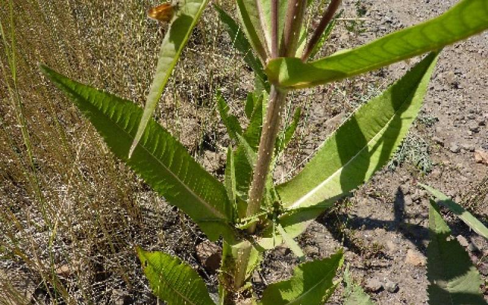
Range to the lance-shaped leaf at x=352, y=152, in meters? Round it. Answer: It's roughly 0.80 meters from the lens.
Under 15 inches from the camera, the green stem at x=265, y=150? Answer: no
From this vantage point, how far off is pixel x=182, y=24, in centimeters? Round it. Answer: Approximately 55 centimeters.
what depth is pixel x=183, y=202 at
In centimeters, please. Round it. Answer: Close to 81 centimeters.
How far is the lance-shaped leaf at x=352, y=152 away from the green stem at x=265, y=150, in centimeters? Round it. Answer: That's roughly 11 centimeters.
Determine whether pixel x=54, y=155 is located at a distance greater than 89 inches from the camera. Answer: no
